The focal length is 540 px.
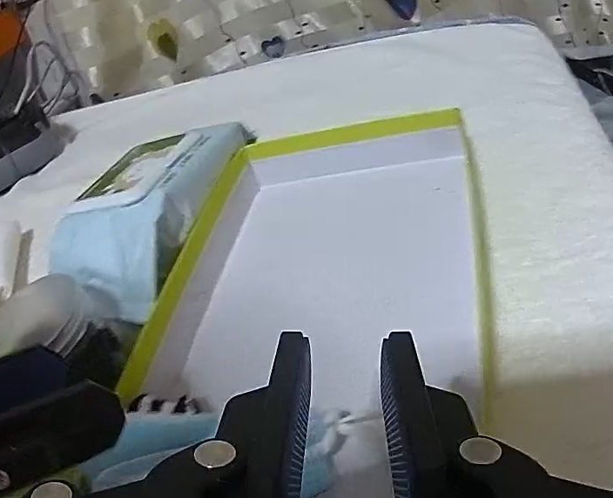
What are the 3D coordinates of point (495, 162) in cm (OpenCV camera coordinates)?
(11.7, -5.3, 31.7)

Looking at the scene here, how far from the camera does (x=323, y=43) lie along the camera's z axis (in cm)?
76.6

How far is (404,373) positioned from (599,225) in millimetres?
195

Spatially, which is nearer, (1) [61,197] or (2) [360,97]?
(2) [360,97]

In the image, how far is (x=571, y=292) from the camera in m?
0.222

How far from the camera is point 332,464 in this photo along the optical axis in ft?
0.646

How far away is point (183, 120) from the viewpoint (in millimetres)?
541

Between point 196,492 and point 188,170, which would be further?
point 188,170

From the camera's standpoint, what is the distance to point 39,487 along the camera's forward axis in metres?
0.072

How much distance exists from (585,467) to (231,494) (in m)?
0.144

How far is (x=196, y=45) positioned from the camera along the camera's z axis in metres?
0.752

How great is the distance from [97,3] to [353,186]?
1.907 feet

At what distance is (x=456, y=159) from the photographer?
32.7 centimetres

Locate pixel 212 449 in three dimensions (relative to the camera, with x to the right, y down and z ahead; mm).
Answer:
(-15, 32, 81)

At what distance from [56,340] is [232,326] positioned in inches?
3.63

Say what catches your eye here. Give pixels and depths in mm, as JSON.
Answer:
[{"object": "mask", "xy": [161, 436], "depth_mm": 171}]

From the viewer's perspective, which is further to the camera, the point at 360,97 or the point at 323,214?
the point at 360,97

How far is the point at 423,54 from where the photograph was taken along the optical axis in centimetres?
48.2
